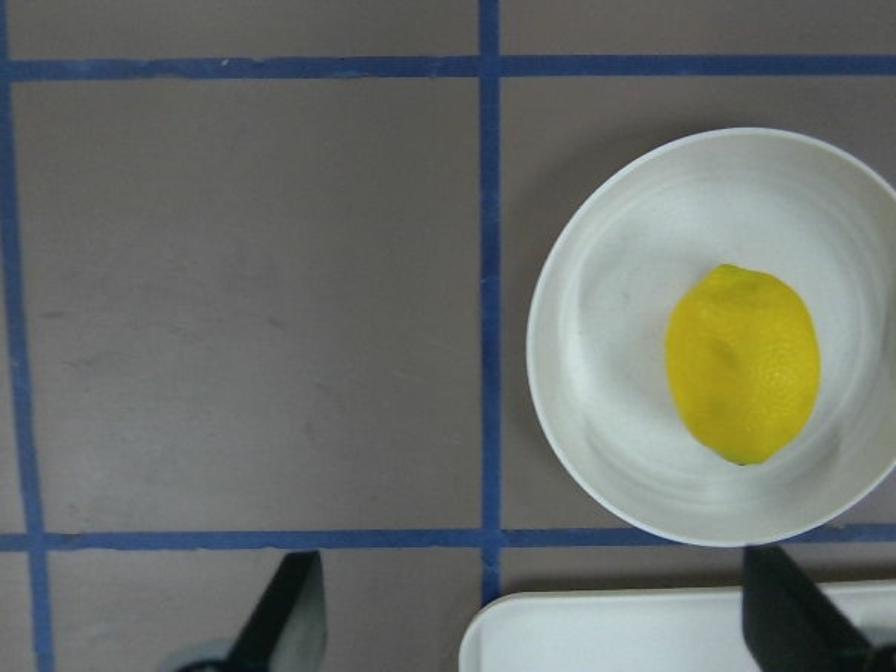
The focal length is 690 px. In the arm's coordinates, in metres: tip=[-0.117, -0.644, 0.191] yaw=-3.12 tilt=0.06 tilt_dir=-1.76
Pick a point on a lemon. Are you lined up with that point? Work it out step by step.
Lemon: at (743, 356)
Where the gripper would land: (498, 406)
Gap right in the image ≈ 0.100 m
Gap up in the image ≈ 0.032 m
Image right, in the arm's axes = (cos(yaw), sin(yaw)) = (cos(-3.12), sin(-3.12)) = (-1.000, -0.022)
Image up, in the arm's axes = (-sin(yaw), cos(yaw)) = (0.022, -1.000)
Move = gap right · image right + gap up · image up = 0.100 · (-1.000, -0.022) + 0.032 · (0.022, -1.000) = (-0.099, -0.034) m
New position = tip + move = (-0.117, -0.644) + (-0.099, -0.034) = (-0.216, -0.678) m
Length of the move = √((-0.099)² + (-0.034)²) = 0.105 m
Lined up (within 0.02 m)? 0.105 ≥ 0.02, so no
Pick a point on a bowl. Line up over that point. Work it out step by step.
Bowl: at (773, 201)
Where the gripper would land: (498, 406)
Gap right in the image ≈ 0.136 m
Gap up in the image ≈ 0.101 m
Image right, in the arm's axes = (cos(yaw), sin(yaw)) = (cos(-3.12), sin(-3.12)) = (-1.000, -0.022)
Image up, in the arm's axes = (-sin(yaw), cos(yaw)) = (0.022, -1.000)
Move = gap right · image right + gap up · image up = 0.136 · (-1.000, -0.022) + 0.101 · (0.022, -1.000) = (-0.134, -0.104) m
New position = tip + move = (-0.117, -0.644) + (-0.134, -0.104) = (-0.251, -0.748) m
Length of the move = √((-0.134)² + (-0.104)²) = 0.170 m
Lined up before moving (within 0.02 m)? 0.170 ≥ 0.02, so no
